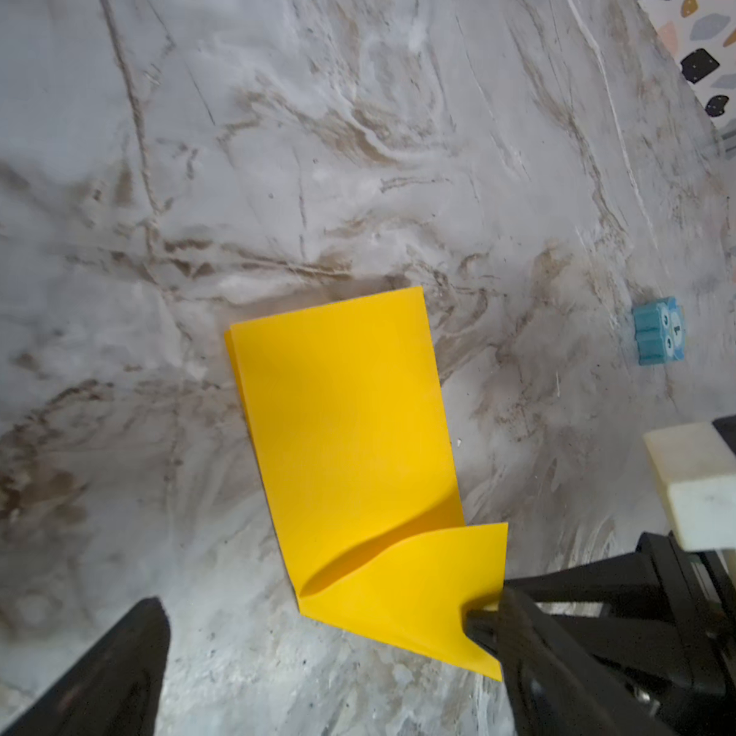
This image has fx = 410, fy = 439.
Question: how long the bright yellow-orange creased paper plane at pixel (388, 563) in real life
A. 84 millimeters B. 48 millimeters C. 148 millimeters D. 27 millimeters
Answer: C

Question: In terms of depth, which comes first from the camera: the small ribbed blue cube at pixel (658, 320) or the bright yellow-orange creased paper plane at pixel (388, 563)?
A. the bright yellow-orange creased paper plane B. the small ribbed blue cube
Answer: A

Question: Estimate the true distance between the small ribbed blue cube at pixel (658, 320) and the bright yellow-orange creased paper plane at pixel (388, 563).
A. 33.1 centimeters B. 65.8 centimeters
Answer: A

